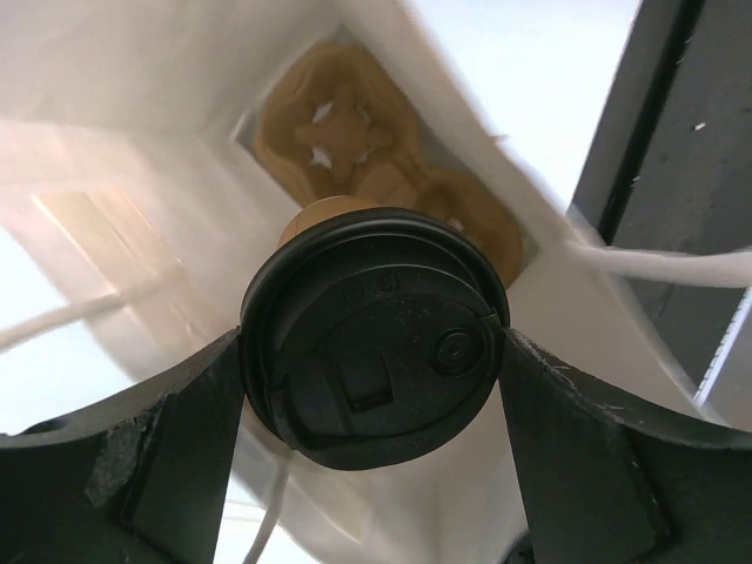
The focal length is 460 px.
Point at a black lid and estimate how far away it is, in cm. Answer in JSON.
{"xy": [374, 316], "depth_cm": 12.2}
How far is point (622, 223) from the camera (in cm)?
36.3
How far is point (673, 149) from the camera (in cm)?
34.6
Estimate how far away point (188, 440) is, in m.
0.10
